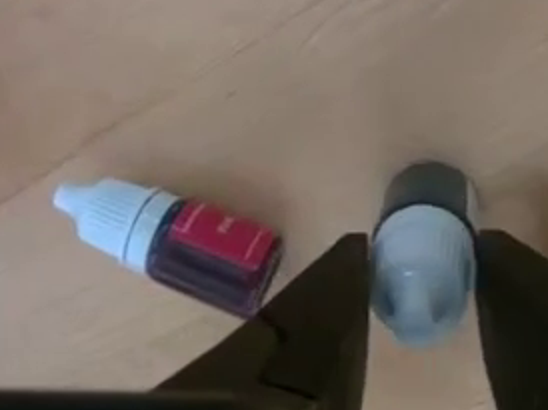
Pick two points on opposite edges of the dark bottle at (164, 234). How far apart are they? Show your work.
Real size ~ 1.7 cm
Endpoints: (148, 275), (178, 199)
Size in the image = sqrt((178 - 148)**2 + (275 - 199)**2) = 82 px
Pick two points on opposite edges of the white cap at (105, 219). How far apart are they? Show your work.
Real size ~ 1.5 cm
Endpoints: (94, 245), (123, 182)
Size in the image = sqrt((123 - 94)**2 + (245 - 182)**2) = 69 px
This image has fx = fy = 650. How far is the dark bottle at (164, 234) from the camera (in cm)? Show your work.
Distance from the camera = focal length * real size / size in the image = 650 * 1.7 / 82 = 13.5 cm
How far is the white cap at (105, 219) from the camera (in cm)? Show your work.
Distance from the camera = focal length * real size / size in the image = 650 * 1.5 / 69 = 14.1 cm
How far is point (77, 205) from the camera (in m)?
0.141
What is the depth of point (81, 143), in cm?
14.9
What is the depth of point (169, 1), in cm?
13.7
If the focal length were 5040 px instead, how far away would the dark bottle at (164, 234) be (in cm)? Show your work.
Distance from the camera = focal length * real size / size in the image = 5040 * 1.7 / 82 = 104.5 cm
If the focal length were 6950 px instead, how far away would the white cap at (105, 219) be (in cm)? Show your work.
Distance from the camera = focal length * real size / size in the image = 6950 * 1.5 / 69 = 151.1 cm
